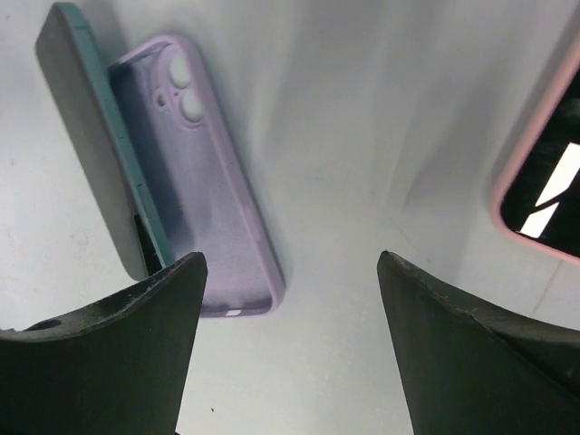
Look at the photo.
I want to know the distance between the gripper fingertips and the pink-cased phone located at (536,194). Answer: That's about 95 mm.
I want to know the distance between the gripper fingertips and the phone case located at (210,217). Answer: That's about 71 mm.
